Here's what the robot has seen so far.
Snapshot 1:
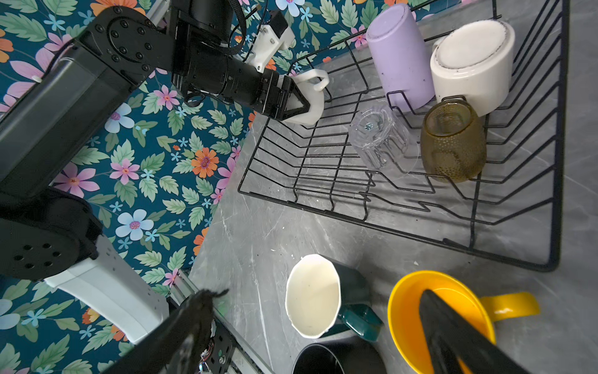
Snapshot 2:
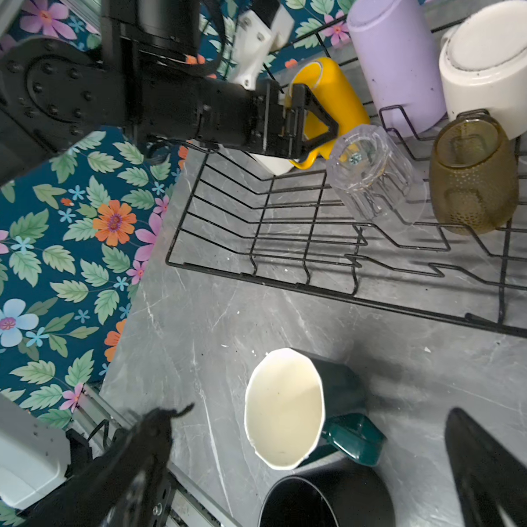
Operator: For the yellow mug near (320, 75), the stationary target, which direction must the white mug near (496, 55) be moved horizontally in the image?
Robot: Left
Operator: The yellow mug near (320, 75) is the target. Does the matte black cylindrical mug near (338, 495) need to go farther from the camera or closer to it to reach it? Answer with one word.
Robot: Farther
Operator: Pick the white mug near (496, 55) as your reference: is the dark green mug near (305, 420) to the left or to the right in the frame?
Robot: Left
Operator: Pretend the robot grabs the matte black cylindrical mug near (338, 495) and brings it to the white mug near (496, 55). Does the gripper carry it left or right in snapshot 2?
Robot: Right
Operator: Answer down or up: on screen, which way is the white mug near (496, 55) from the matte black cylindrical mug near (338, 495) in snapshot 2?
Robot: Up
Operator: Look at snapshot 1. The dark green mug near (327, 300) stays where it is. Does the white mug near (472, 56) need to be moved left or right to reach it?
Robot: Left
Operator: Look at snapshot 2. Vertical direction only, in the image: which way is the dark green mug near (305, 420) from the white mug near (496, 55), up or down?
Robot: Down
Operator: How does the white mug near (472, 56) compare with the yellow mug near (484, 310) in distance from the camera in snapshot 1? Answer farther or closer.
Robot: Farther
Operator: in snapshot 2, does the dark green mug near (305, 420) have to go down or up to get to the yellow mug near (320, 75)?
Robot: Up
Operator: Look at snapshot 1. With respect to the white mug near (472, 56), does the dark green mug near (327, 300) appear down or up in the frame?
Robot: Down
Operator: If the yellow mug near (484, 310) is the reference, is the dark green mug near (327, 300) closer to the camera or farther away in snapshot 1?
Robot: Farther
